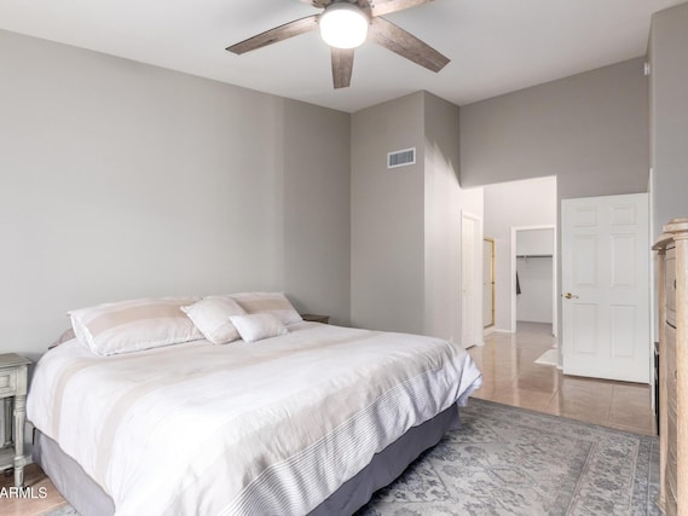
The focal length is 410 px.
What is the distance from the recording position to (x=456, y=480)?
2277 mm

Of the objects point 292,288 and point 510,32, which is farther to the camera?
point 292,288

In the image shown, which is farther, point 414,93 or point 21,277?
point 414,93

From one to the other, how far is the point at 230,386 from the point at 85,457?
700 millimetres

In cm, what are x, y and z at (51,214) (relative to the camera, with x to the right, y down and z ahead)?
(-203, -30, 287)

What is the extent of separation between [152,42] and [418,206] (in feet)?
9.23

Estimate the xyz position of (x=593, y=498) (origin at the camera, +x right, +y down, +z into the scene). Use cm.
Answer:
(129, 124, 210)

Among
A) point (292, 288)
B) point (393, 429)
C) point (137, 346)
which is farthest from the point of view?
point (292, 288)

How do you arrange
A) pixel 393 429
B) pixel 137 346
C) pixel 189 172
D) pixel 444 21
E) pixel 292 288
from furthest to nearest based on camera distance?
pixel 292 288, pixel 189 172, pixel 444 21, pixel 137 346, pixel 393 429

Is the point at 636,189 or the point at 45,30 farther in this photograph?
the point at 636,189

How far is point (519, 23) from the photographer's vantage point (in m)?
3.07

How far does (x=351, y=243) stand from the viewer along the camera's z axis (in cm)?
500

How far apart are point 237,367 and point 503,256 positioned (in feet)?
20.7

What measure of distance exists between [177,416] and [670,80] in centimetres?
375

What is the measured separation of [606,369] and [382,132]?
3.47 meters

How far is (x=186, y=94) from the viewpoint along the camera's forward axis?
11.8ft

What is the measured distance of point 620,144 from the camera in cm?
399

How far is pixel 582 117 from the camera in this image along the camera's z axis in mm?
4173

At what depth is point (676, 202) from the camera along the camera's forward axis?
2873 mm

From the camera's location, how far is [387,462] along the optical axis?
212 cm

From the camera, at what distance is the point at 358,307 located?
4.94m

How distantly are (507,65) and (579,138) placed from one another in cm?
114

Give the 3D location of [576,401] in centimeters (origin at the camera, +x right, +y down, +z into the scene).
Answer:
(203, 126, 355)
